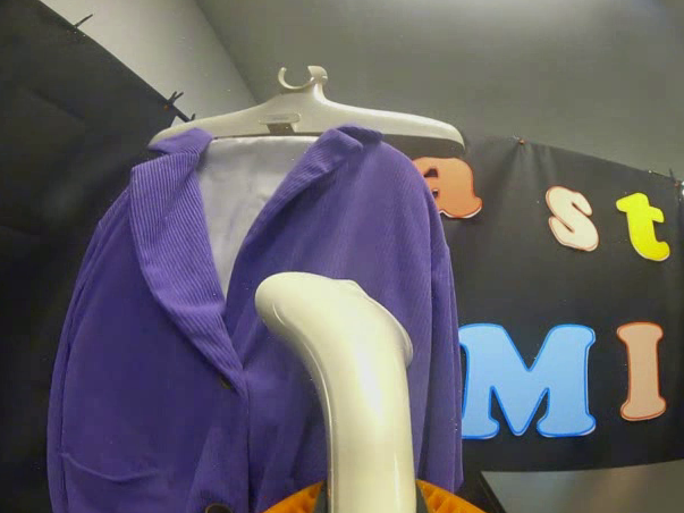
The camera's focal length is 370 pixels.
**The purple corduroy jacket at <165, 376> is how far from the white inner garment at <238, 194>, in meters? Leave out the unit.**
0.202

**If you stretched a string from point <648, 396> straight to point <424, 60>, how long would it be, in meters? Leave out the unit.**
2.551

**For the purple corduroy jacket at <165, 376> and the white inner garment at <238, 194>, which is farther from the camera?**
white inner garment

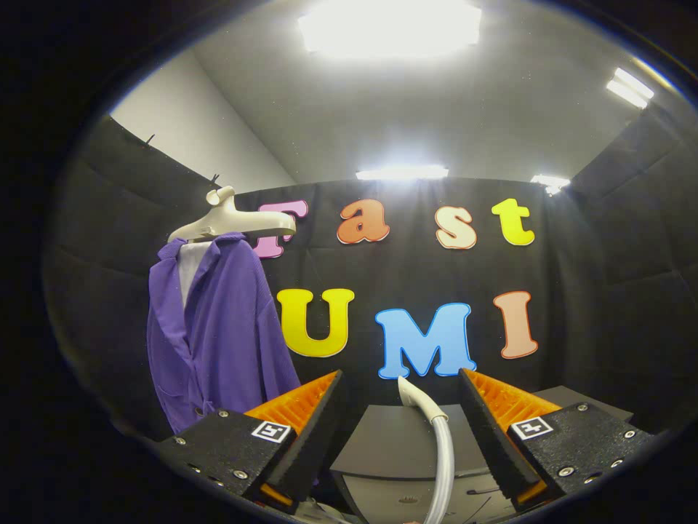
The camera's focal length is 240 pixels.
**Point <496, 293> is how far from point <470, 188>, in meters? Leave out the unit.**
0.598

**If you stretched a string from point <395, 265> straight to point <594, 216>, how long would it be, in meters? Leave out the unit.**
0.845

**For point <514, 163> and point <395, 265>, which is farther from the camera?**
point <514, 163>

